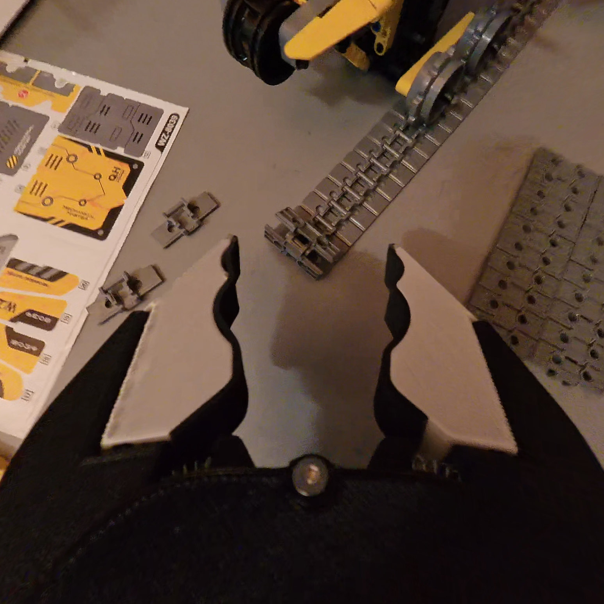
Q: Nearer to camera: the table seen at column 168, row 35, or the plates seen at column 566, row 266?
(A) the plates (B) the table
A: A
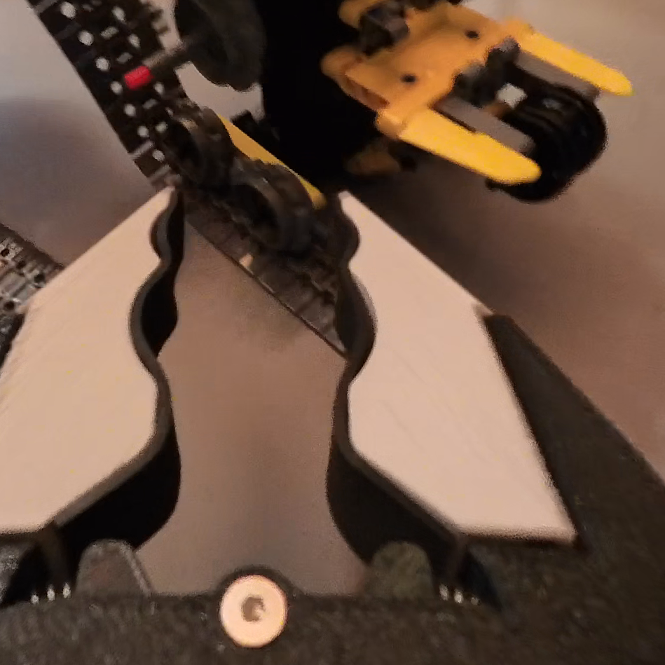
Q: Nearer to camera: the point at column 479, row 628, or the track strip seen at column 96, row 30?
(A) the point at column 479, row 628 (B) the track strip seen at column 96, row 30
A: A
